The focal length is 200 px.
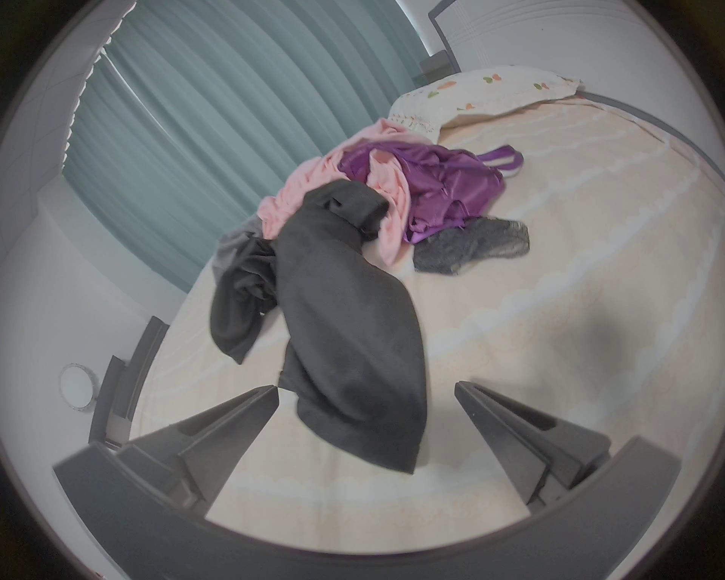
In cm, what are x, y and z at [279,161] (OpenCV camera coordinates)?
(-57.6, -89.7, 115.3)

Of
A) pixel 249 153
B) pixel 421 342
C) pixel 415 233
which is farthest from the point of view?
pixel 249 153

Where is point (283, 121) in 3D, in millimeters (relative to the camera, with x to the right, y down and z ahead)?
(-503, -1079, 950)

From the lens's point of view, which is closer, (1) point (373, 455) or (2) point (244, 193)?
(1) point (373, 455)

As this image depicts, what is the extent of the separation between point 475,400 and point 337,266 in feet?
0.40

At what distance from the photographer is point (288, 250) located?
179mm

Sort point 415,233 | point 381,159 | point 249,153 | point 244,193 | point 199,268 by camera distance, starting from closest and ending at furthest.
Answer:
point 415,233, point 381,159, point 249,153, point 244,193, point 199,268

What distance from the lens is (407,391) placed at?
0.11 m

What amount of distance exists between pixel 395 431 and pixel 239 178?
1706 millimetres

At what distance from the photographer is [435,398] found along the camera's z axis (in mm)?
102

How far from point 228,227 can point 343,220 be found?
1.82m

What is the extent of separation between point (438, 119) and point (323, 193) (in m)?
0.33

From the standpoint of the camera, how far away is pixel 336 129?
3.400ft

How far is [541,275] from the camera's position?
10.4 cm

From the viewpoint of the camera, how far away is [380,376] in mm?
114

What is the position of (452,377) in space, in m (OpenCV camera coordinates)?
(0.053, 0.051, 0.104)

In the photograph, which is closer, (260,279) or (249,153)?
(260,279)

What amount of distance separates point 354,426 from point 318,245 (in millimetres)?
138

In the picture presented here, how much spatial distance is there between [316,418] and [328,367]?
3.6cm

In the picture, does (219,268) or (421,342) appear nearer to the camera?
(421,342)

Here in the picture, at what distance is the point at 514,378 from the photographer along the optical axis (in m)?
0.08

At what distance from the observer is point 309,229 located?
177mm

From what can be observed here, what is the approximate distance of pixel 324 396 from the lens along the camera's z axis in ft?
0.41
